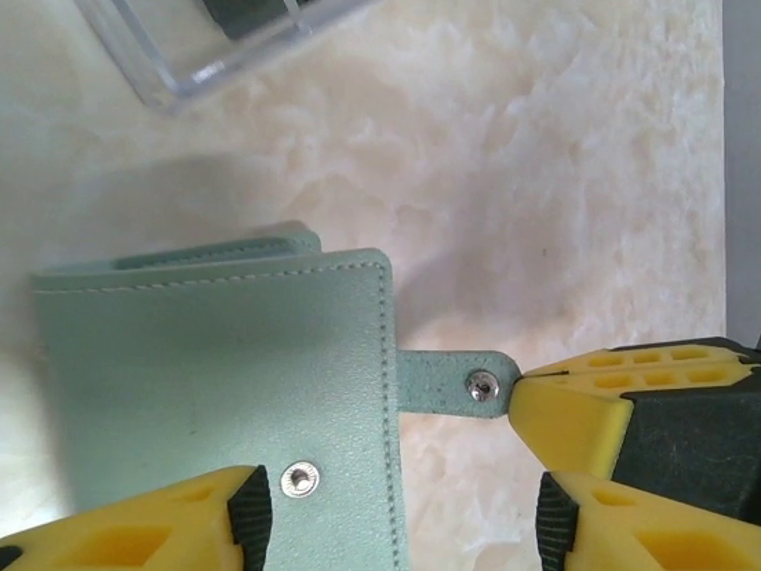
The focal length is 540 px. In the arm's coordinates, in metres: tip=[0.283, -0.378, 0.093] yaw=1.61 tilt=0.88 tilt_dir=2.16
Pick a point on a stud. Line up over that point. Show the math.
Stud: at (299, 479)
Going straight down, the gripper lands at: (268, 439)
Gap right in the image ≈ 0.008 m
Gap up in the image ≈ -0.010 m
Image right, in the arm's axes = (cos(yaw), sin(yaw)) = (cos(1.61), sin(1.61)) = (-0.039, 0.999)
Image up, in the arm's axes = (-sin(yaw), cos(yaw)) = (-0.999, -0.039)
Move = gap right × image right + gap up × image up = 0.008 × (-0.039, 0.999) + (-0.010) × (-0.999, -0.039) = (0.010, 0.008) m
Goal = tip + move = (0.283, -0.378) + (0.010, 0.008) = (0.293, -0.370) m
Distance to move = √(0.010² + 0.008²) = 0.013 m
Lined up before moving (within 0.02 m)? 0.013 < 0.02, so yes
